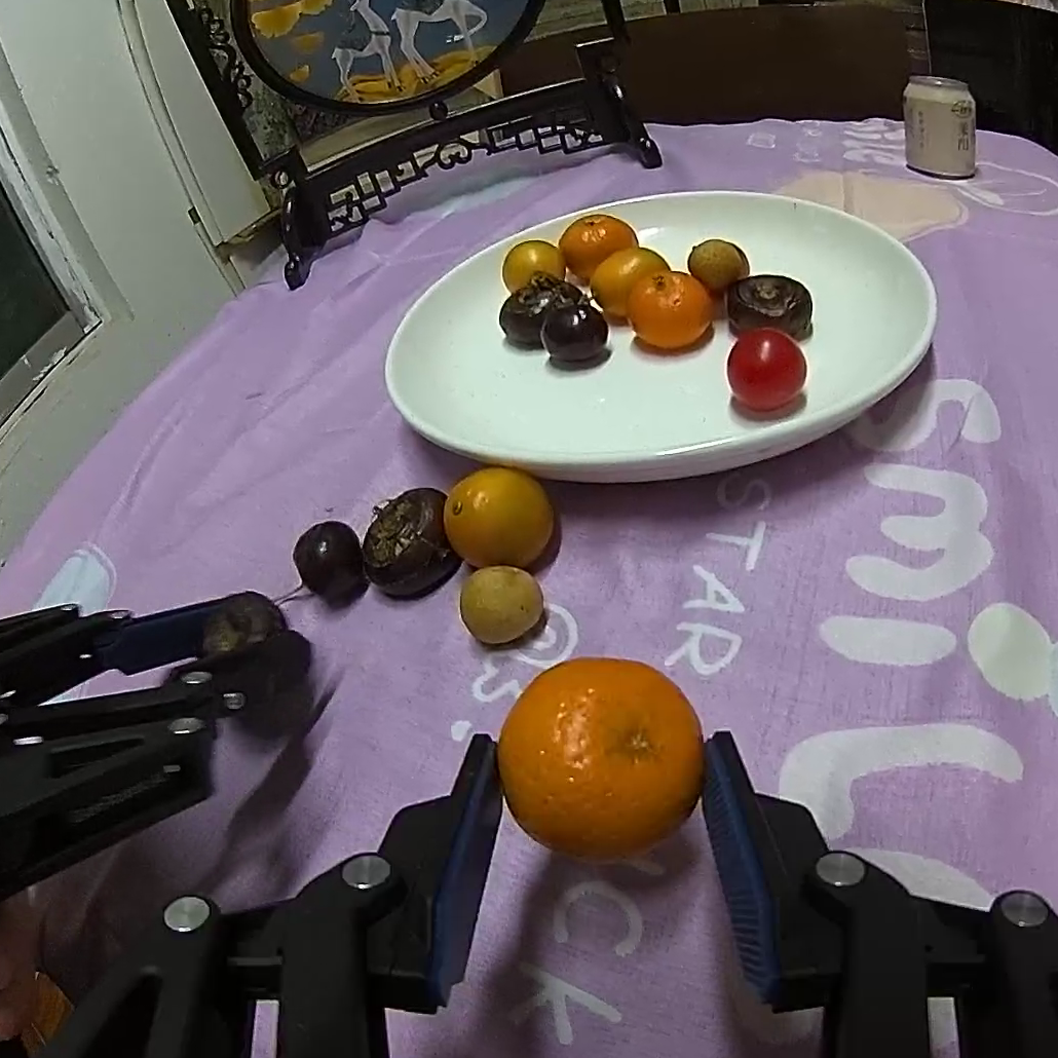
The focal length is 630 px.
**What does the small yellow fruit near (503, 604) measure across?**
2.6 cm

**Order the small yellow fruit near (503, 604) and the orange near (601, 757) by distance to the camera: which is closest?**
The orange

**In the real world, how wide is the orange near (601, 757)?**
3.7 cm

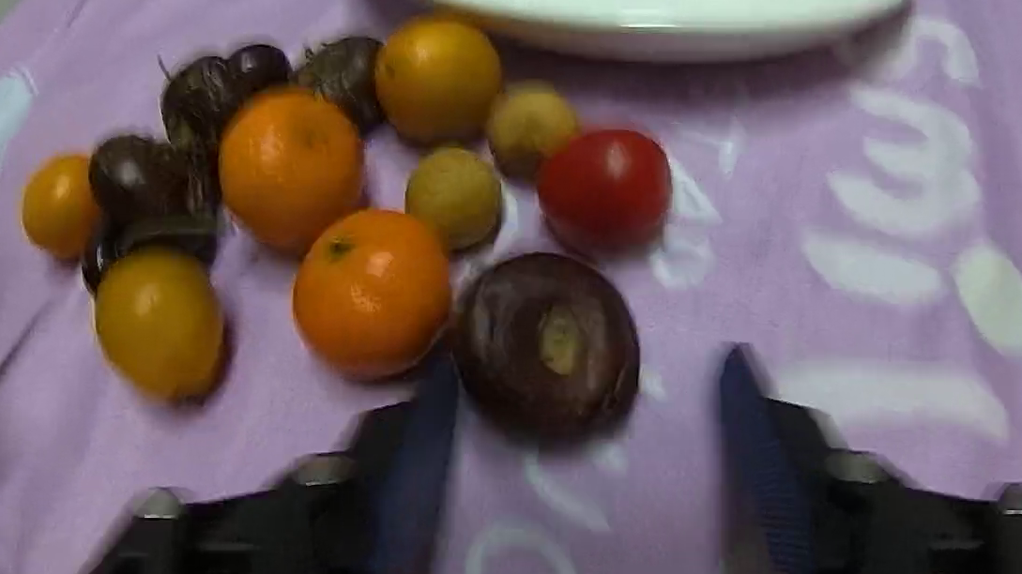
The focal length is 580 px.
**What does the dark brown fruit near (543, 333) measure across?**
3.6 cm

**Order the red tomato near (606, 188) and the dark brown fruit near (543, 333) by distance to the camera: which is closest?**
The dark brown fruit

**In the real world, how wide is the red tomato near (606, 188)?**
3.1 cm

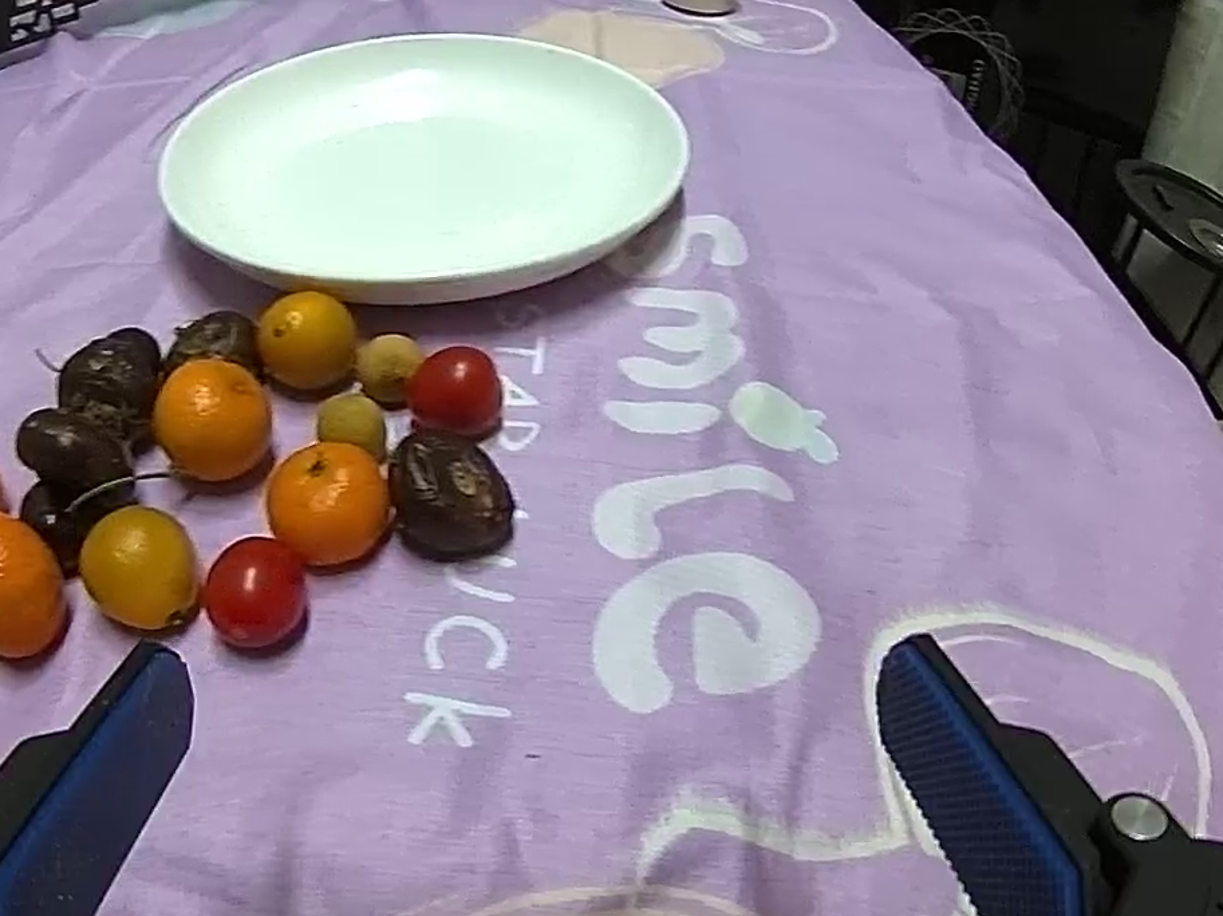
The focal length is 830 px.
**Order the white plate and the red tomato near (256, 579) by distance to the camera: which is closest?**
The red tomato

